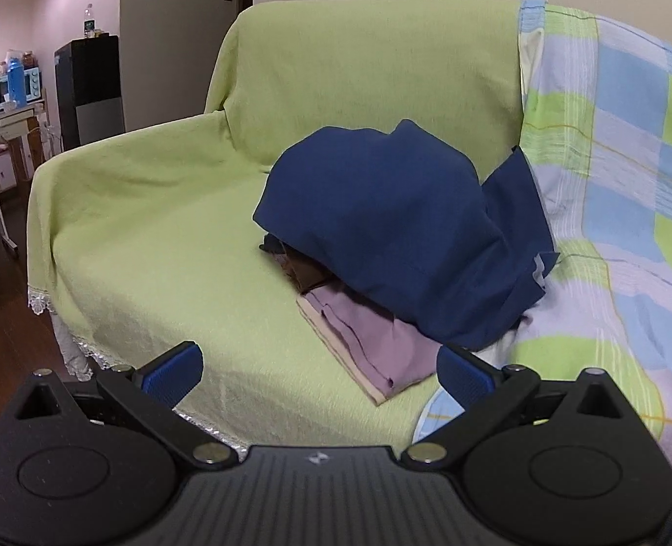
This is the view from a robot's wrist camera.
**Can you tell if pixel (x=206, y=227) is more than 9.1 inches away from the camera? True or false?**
true

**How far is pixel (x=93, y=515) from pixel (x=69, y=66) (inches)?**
77.8

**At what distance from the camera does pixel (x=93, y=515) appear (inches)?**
1.4

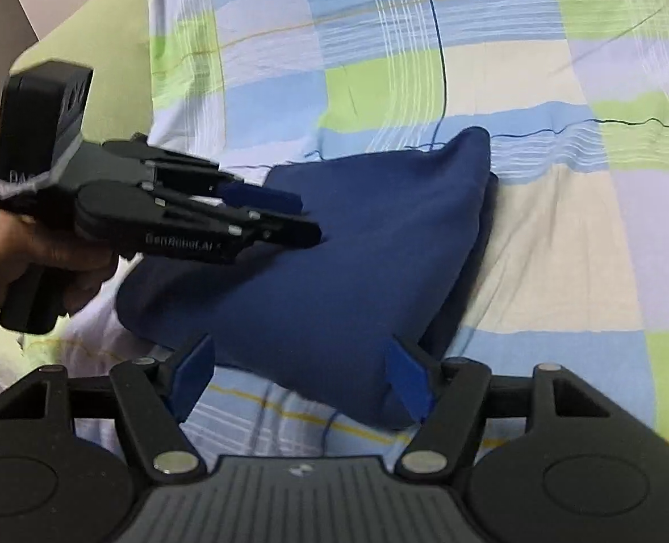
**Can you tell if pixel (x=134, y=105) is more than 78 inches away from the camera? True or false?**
false

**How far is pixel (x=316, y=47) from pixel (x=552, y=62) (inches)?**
13.2

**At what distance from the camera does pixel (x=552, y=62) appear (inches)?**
16.5

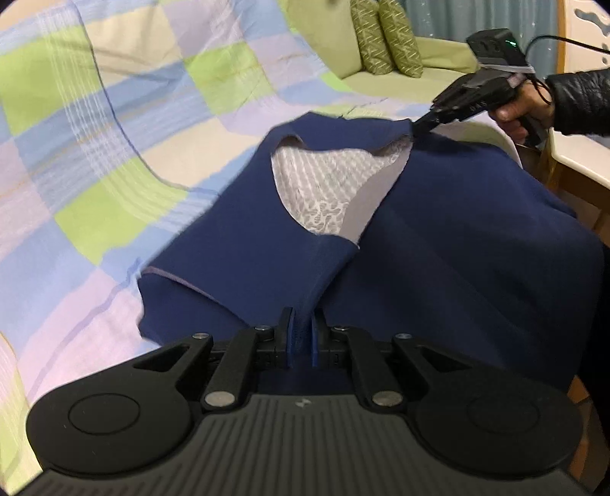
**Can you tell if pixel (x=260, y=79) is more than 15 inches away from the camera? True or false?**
true

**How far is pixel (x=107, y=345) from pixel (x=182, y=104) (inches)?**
17.5

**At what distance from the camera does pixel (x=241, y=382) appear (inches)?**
2.6

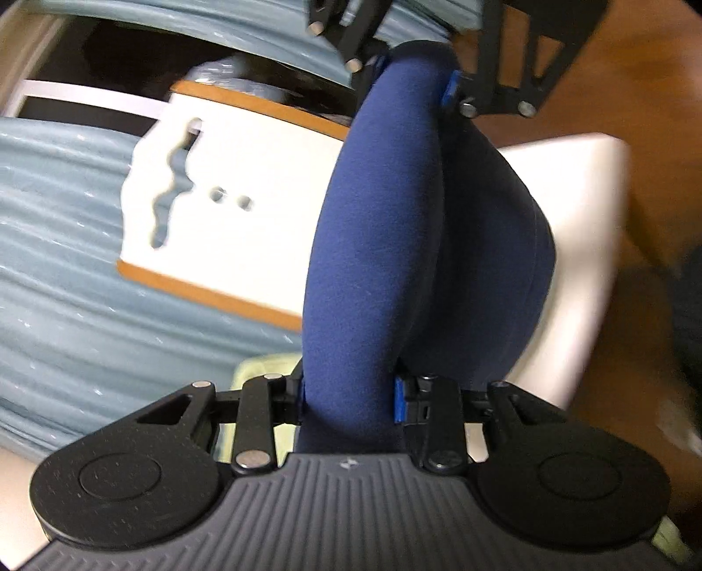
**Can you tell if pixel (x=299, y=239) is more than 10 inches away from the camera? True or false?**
true

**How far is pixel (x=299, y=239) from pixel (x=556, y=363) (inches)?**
16.5

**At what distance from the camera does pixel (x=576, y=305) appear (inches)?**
9.2

